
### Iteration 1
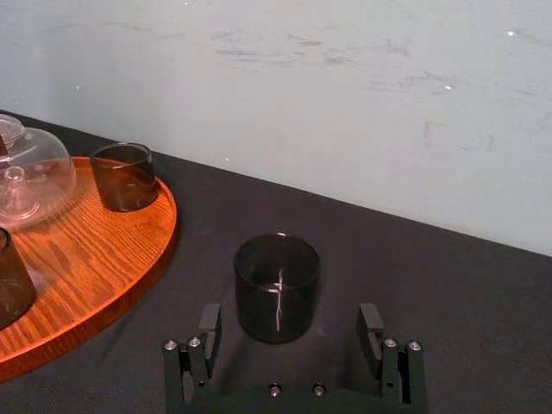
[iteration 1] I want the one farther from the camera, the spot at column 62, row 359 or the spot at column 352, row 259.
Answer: the spot at column 352, row 259
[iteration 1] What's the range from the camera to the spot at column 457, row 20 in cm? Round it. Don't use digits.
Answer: thirty-one centimetres

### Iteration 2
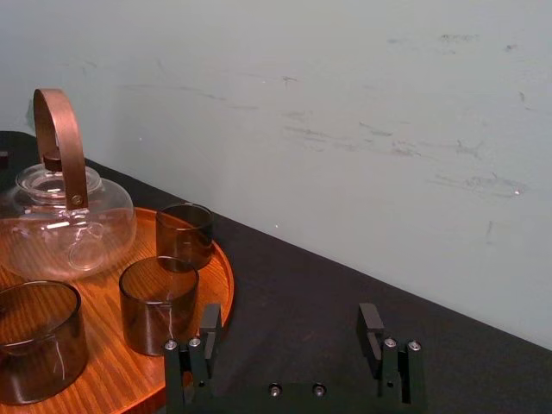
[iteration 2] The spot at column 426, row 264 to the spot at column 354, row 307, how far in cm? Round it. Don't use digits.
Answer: eleven centimetres
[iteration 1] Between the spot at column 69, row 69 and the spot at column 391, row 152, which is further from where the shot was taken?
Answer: the spot at column 69, row 69
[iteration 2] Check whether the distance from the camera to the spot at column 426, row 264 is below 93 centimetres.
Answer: yep
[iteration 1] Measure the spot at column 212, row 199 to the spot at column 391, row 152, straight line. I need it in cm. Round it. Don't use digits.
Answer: twenty-two centimetres
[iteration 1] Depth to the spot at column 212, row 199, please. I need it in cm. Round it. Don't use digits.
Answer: forty-three centimetres
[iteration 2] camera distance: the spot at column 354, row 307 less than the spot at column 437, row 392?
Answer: nope
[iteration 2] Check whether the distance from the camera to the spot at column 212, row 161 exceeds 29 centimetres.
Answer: yep
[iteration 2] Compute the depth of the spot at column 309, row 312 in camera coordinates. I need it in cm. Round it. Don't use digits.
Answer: thirty-seven centimetres
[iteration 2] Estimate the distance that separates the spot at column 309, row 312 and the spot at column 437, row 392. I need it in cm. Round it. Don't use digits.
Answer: fourteen centimetres
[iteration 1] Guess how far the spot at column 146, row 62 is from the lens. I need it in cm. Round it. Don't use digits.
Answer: forty-eight centimetres
